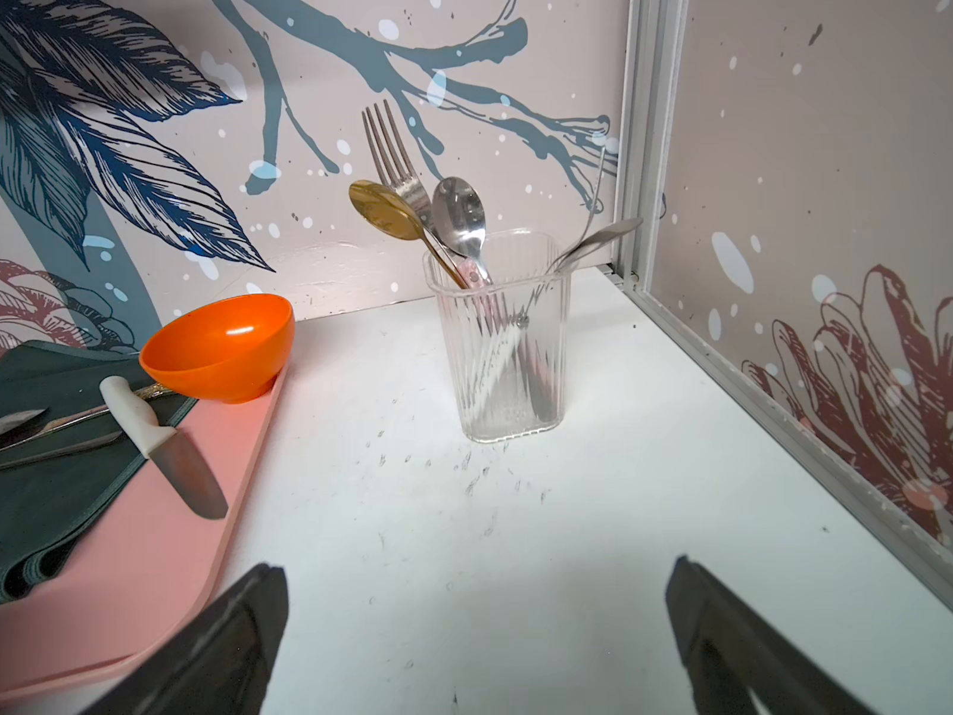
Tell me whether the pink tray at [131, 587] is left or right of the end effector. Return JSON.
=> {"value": "left"}
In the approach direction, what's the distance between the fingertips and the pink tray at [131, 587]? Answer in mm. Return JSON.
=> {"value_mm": 79}
